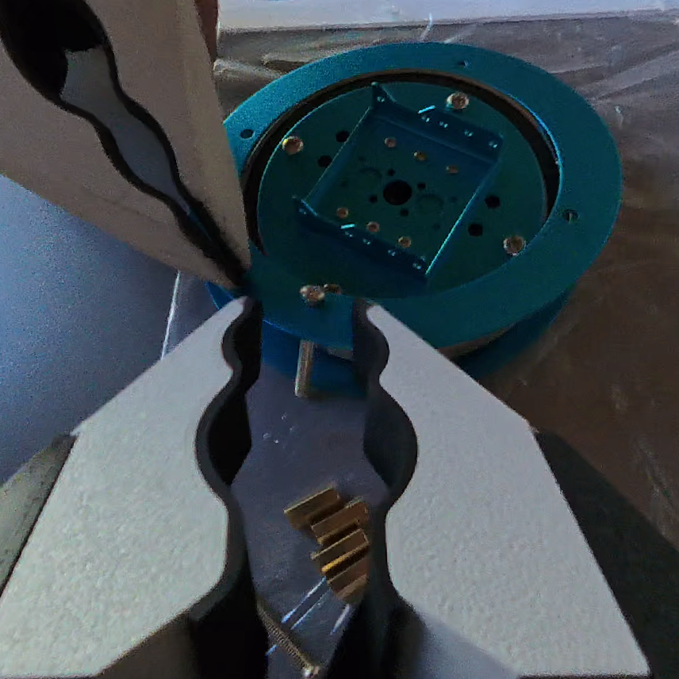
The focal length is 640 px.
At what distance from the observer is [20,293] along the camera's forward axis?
8.13 inches

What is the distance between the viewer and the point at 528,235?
0.177 metres

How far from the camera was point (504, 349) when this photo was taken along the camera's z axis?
179 mm

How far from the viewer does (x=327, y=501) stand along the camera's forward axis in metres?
0.170

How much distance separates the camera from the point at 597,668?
63 millimetres

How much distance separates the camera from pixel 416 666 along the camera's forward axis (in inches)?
2.74

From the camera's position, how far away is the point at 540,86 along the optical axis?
195mm

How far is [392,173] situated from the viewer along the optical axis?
0.188 metres

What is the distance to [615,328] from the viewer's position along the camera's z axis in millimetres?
186
